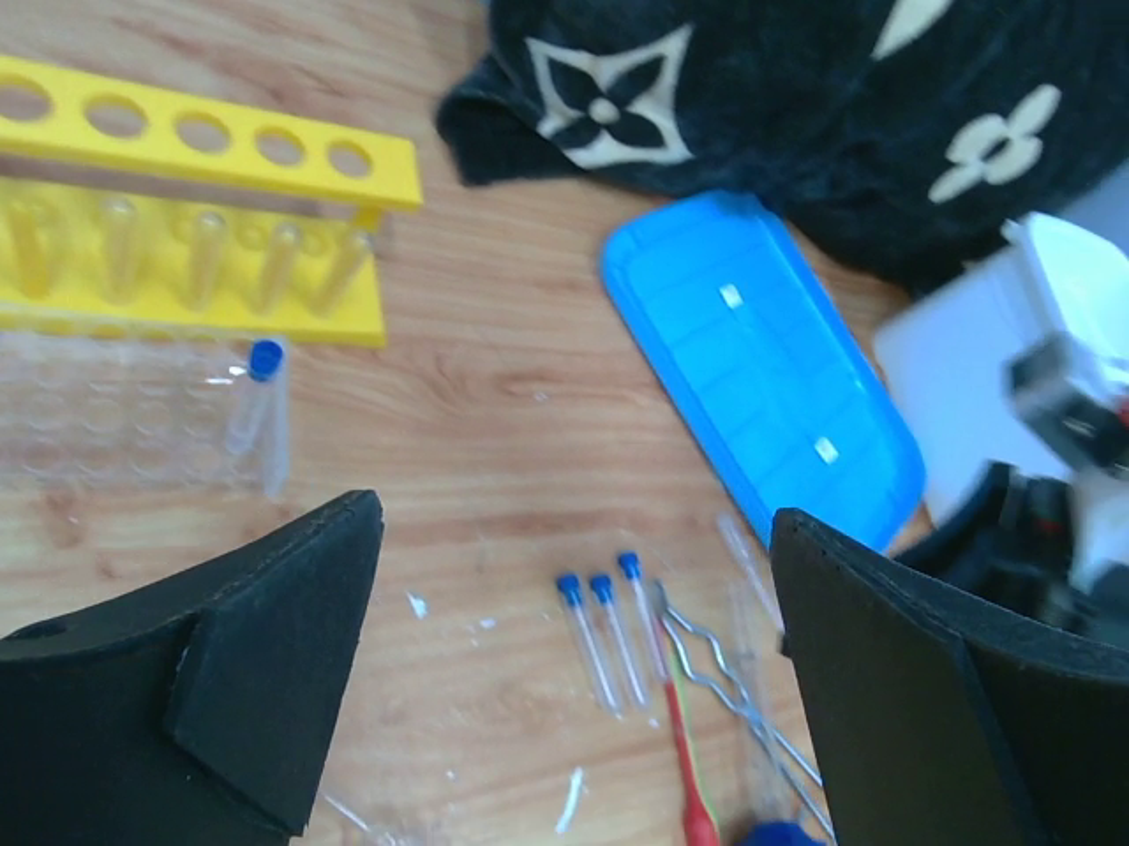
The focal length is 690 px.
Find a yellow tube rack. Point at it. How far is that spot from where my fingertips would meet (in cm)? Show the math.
Where the fingertips would meet: pixel (572, 515), depth ≈ 14.9 cm
Yellow tube rack: pixel (83, 251), depth ≈ 32.7 cm
Forward = object depth - fingertip depth = 32.7 - 14.9 = 17.8 cm
Right of the fingertips ≈ -23.6 cm
Down from the fingertips ≈ -10.4 cm
Total distance = √(forward² + right² + down²) = √(17.8² + (-23.6)² + (-10.4)²) = 31.3 cm
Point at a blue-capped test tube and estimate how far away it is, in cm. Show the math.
Pixel: (570, 589)
Edge pixels: (566, 575), (612, 712)
Apparent size = √((612 - 566)² + (712 - 575)²) = 145 px
True size ≈ 8.6 cm
Depth = focal length · true size / apparent size = 690 · 8.6 / 145 = 40.9 cm
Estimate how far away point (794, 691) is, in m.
0.491
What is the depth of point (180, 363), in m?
0.346
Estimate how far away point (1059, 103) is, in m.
0.551
